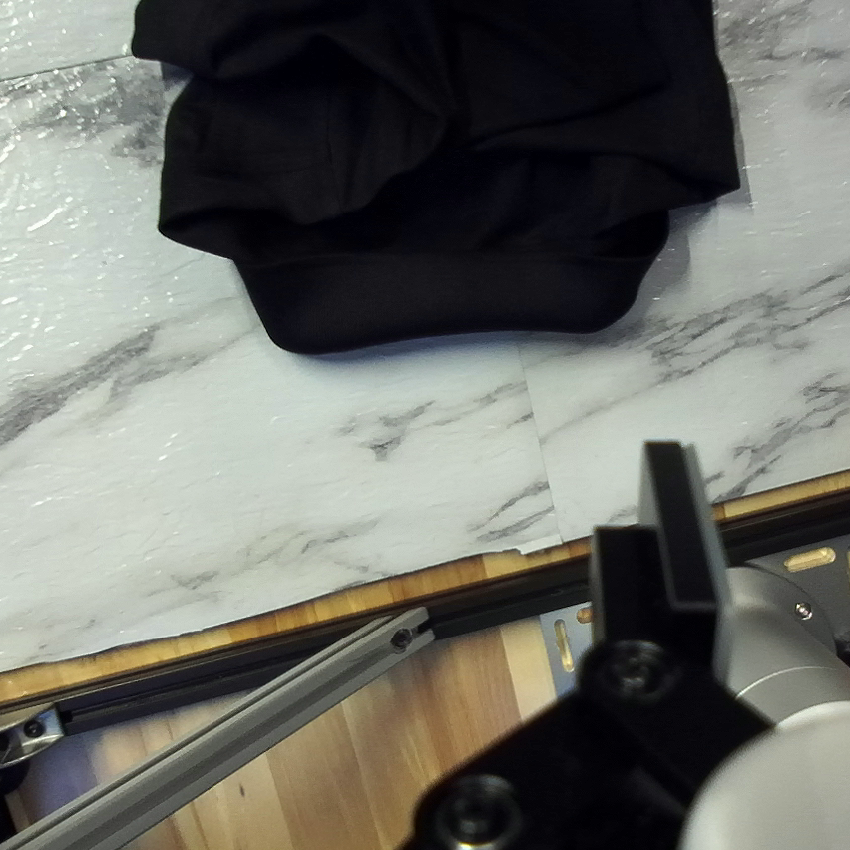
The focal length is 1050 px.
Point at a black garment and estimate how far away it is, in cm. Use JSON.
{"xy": [450, 118], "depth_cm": 47.0}
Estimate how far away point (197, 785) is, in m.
0.44
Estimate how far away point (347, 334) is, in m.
0.49
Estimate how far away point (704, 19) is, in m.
0.50
